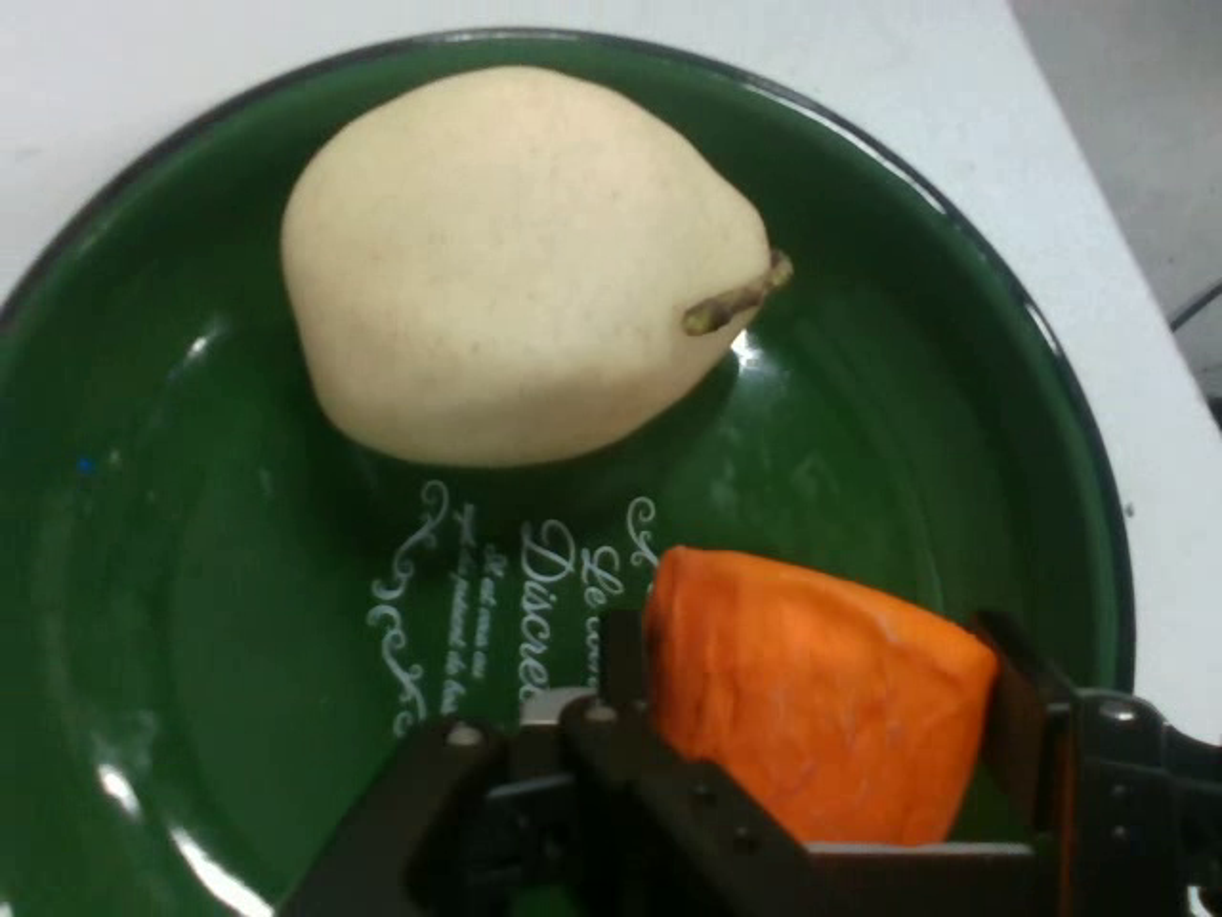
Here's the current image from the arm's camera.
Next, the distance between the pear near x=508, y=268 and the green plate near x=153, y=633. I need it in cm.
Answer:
About 11.1 centimetres, straight-line.
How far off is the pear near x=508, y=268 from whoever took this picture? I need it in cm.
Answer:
I'd say 20.0 centimetres.
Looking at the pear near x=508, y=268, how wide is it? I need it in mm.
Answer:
Around 83 millimetres across.
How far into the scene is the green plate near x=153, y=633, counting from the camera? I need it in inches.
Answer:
I'd estimate 9.5 inches.
